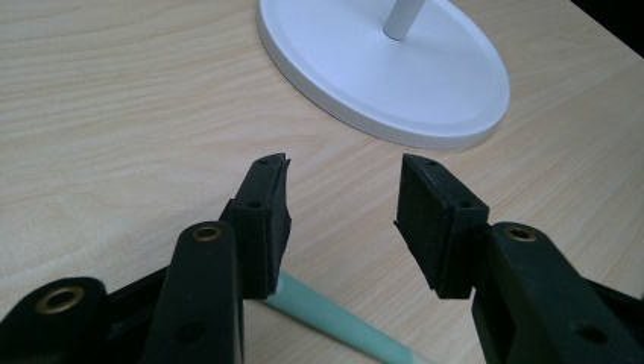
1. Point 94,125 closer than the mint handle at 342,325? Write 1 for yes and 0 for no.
0
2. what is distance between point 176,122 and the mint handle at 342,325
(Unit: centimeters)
12.8 cm
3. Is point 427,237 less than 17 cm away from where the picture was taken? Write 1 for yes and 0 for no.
1
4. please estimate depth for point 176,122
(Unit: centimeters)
17.1 cm
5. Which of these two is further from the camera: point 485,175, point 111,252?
Point 485,175
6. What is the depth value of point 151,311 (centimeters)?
6.5 cm
